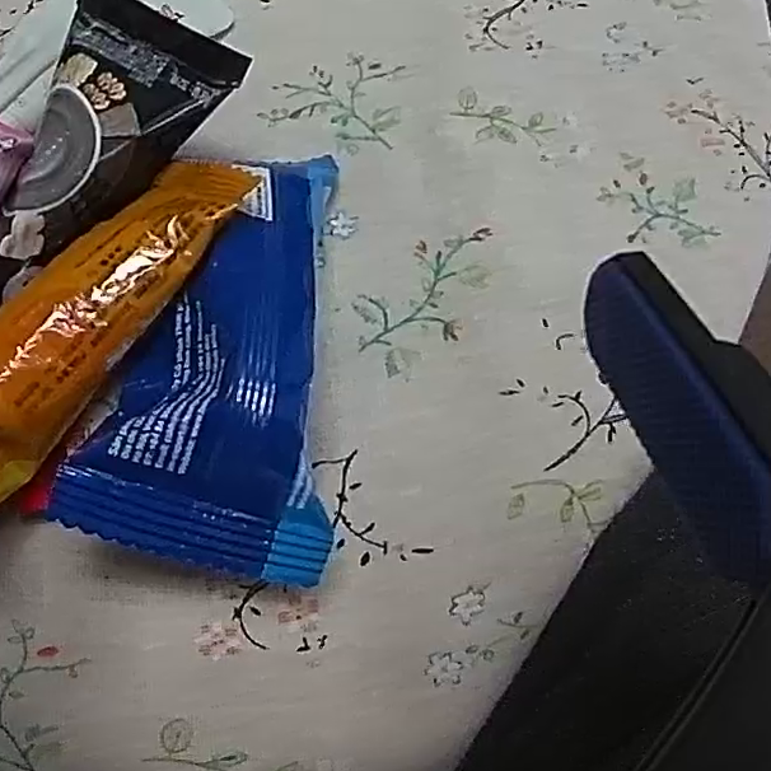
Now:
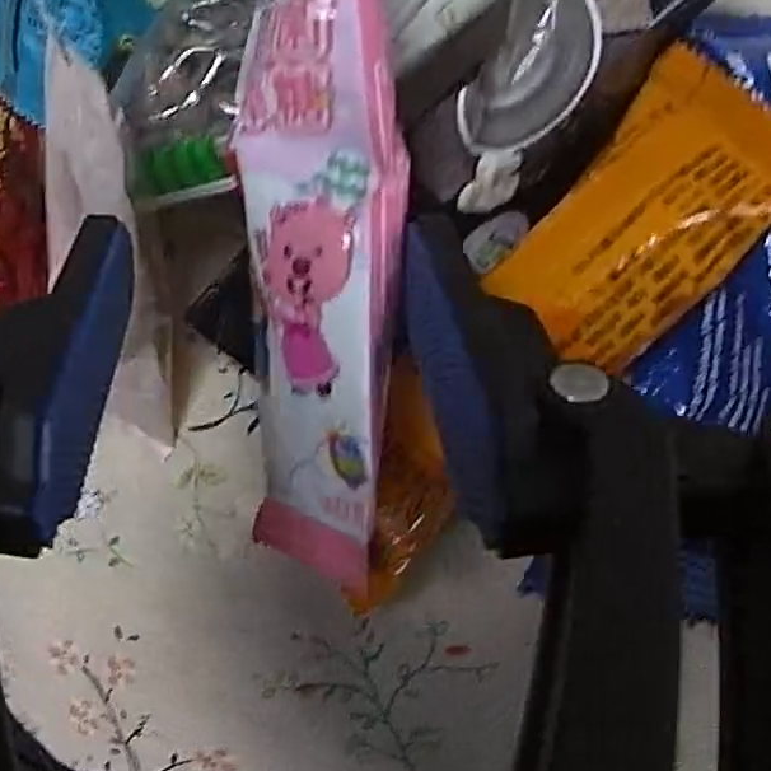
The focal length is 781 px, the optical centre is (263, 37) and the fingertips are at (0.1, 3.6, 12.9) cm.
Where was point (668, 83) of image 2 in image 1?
[155, 180]
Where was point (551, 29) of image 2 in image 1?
[66, 134]
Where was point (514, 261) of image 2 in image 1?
[36, 287]
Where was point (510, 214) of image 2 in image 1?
[36, 262]
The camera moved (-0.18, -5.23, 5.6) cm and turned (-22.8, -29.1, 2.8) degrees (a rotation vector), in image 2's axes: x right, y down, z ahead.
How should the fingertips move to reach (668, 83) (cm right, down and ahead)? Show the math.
In image 1: (155, 180)
Lens distortion: large, but it has little effect on this depth
With the camera's turn undone = (155, 180) rotated by (22.8, 29.1, -2.8) degrees = (572, -148)
Shift in y = -148 - 83 = -231 px
Pixels from centre = -148 - 37 = -185 px
Depth = (focal length * move down - pixels from centre * move ahead) / shift = (781 * (-5.23) - (-185) * 5.6) / (-231) = (-4084.63 - (-1036)) / (-231) = -3048.63 / (-231) = 13.2 cm
Right of the camera ≈ 7.6 cm
Down from the camera ≈ 0.9 cm
Offset = (right, down, depth) - fingertips = (7.6, 0.9, 13.2) - (0.1, 3.6, 12.9) = (7.5, -2.7, 0.3) cm
Between the fingers? no
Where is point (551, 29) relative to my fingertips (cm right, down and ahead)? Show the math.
In image 1: (66, 134)
Lens distortion: small
With the camera's turn undone = (66, 134) rotated by (22.8, 29.1, -2.8) degrees = (474, -191)
Shift in y = -191 - 29 = -220 px
Pixels from centre = -191 - 37 = -228 px
Depth = (focal length * move down - pixels from centre * move ahead) / shift = (781 * (-5.23) - (-228) * 5.6) / (-220) = (-4084.63 - (-1276.8)) / (-220) = -2807.83 / (-220) = 12.8 cm
Right of the camera ≈ 4.9 cm
Down from the camera ≈ -0.1 cm
Offset = (right, down, depth) - fingertips = (4.9, -0.1, 12.8) - (0.1, 3.6, 12.9) = (4.8, -3.7, -0.1) cm
Between the fingers? no
